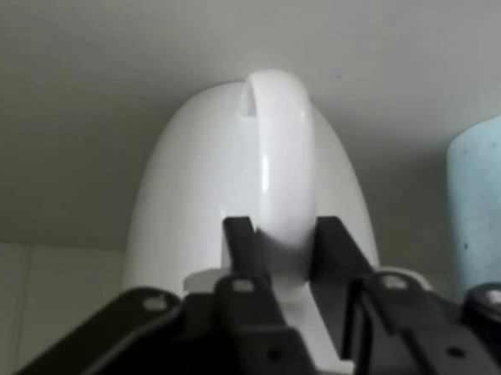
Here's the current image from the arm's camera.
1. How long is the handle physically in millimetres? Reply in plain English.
65 mm, roughly.
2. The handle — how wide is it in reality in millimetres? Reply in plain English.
I'd estimate 15 mm.
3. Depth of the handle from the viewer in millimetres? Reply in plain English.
It's about 180 mm away.
